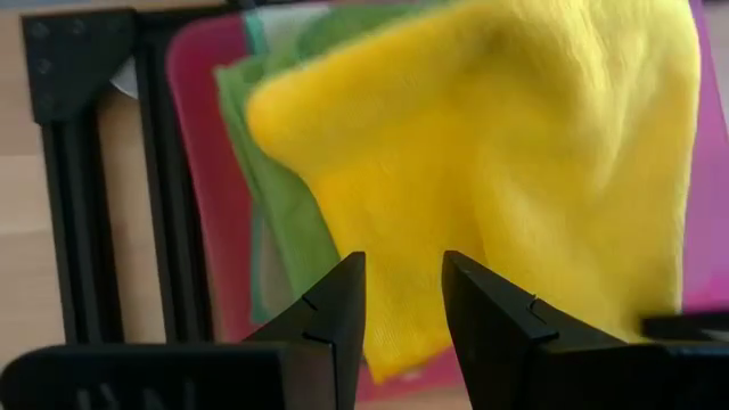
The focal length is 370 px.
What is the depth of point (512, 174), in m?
0.151
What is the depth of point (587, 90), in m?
0.131
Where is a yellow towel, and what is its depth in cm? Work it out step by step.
Location: (482, 132)
Endpoints: (320, 207), (691, 145)
Size in the image = √((691 − 320)² + (207 − 145)²) = 376 px
True size ≈ 15.7 cm
Depth = focal length × true size / size in the image = 370 × 15.7 / 376 = 15.4 cm
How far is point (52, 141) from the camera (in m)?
0.208
